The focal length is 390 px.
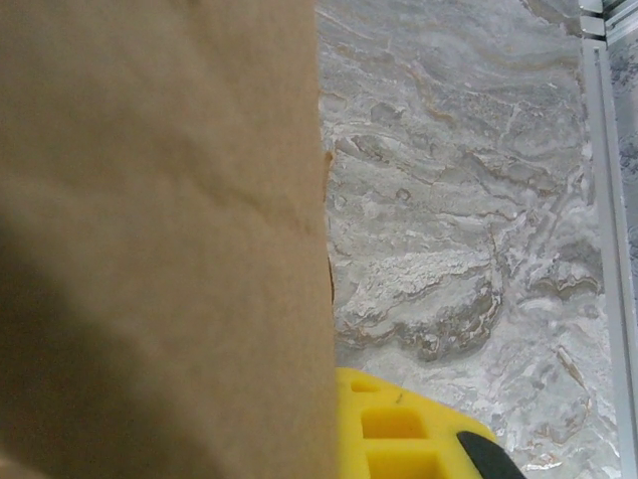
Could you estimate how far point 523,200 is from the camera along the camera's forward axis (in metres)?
0.397

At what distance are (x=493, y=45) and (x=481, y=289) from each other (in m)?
0.256

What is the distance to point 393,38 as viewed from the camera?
37.8 cm

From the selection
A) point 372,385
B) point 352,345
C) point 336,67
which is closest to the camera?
point 372,385

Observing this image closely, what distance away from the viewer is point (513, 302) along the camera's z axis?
38.0 centimetres

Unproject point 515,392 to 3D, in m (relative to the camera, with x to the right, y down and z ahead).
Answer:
(0.187, 0.146, 0.369)

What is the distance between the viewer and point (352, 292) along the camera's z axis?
33.8 cm

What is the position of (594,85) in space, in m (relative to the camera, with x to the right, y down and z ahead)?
(0.330, -0.185, 0.464)

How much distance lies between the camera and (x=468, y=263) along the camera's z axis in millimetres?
372

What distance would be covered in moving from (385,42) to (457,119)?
0.102m

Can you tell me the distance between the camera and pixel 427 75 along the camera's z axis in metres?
0.384

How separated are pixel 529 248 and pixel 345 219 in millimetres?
197

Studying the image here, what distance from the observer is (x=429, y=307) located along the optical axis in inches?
14.03

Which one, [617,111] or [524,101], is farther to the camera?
[617,111]

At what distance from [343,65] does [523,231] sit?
24.1cm

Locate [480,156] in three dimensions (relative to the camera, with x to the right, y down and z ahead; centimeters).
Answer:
(16.1, -8.3, 38.9)

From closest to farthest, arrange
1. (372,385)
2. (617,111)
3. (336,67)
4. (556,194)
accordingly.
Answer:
(372,385)
(336,67)
(556,194)
(617,111)

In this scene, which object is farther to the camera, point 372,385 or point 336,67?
point 336,67

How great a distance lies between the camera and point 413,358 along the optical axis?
13.64 inches

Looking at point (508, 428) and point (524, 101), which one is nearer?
point (508, 428)

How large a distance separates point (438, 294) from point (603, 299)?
197 millimetres

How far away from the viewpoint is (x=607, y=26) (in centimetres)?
48.6

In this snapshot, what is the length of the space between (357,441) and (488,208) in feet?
1.201
